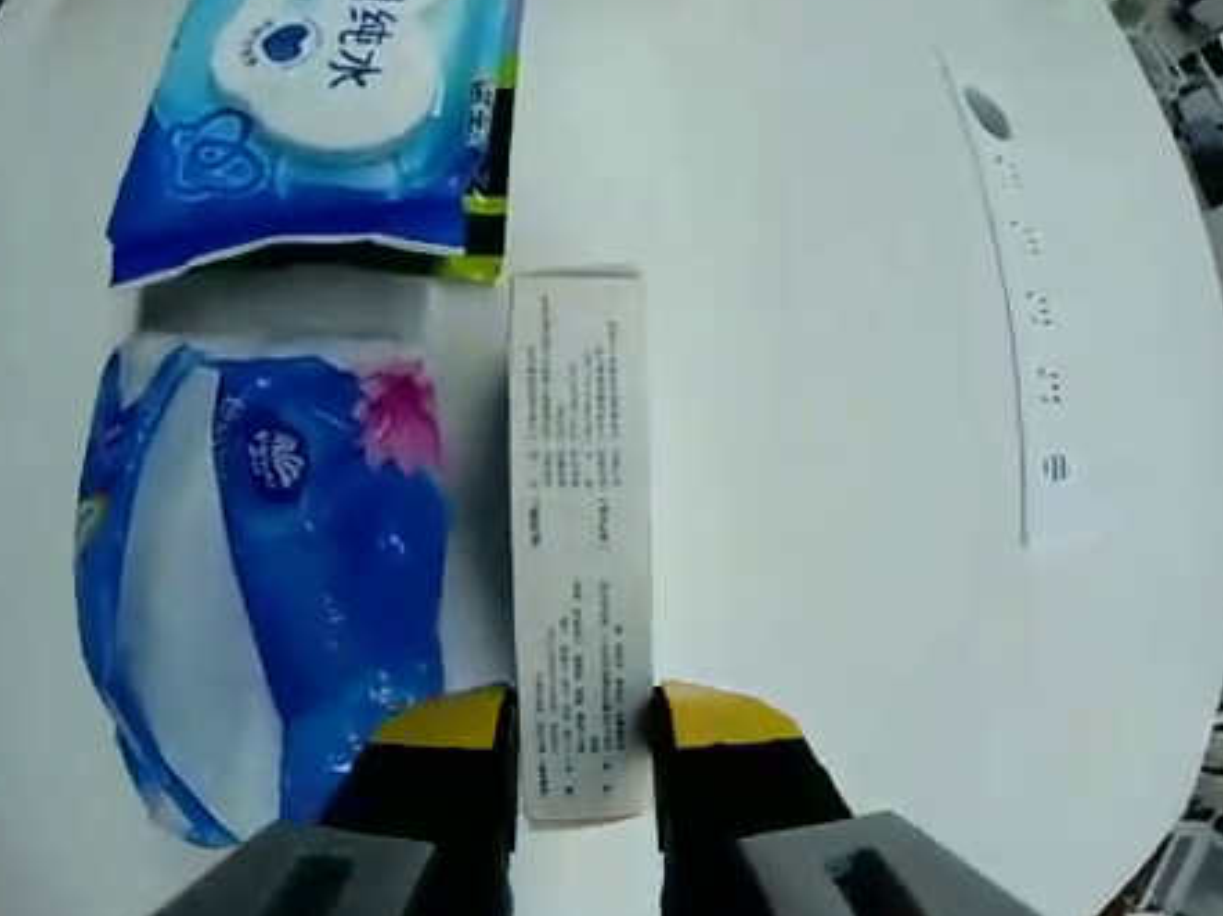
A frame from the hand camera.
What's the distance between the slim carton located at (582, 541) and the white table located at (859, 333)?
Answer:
About 0.153 meters apart.
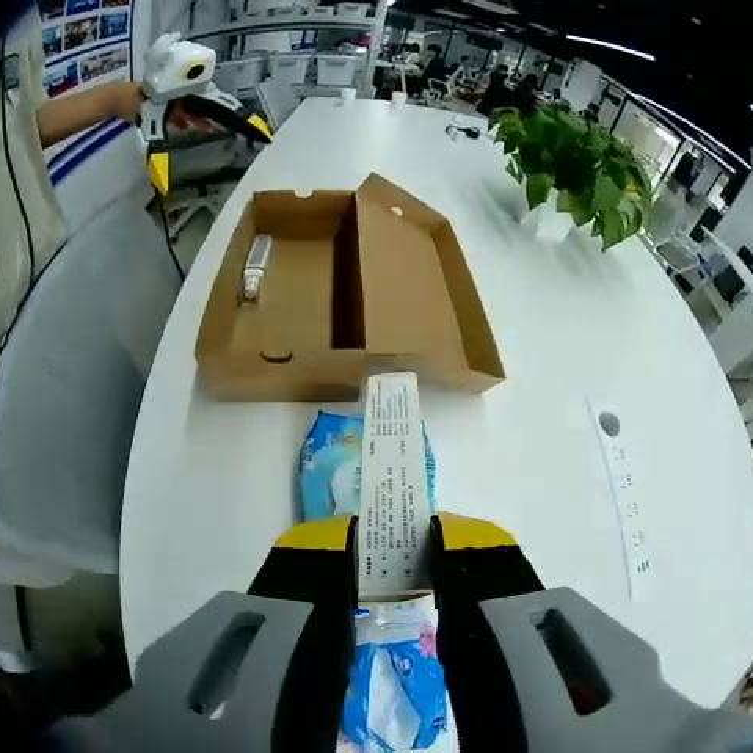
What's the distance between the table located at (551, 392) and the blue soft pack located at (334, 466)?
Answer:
About 0.292 meters apart.
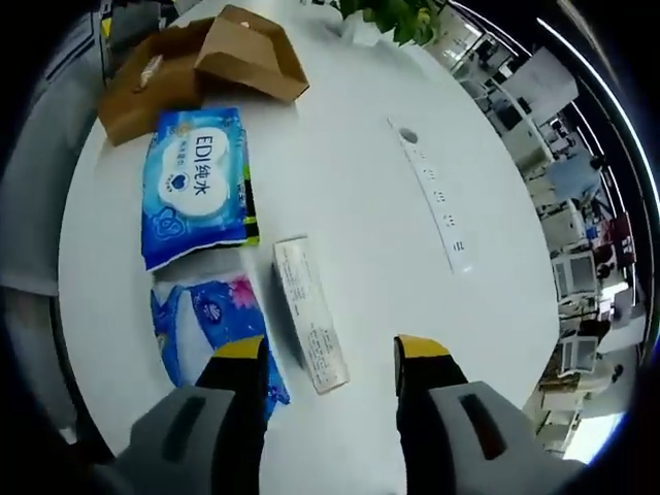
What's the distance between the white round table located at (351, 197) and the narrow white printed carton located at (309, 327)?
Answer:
About 0.169 meters apart.
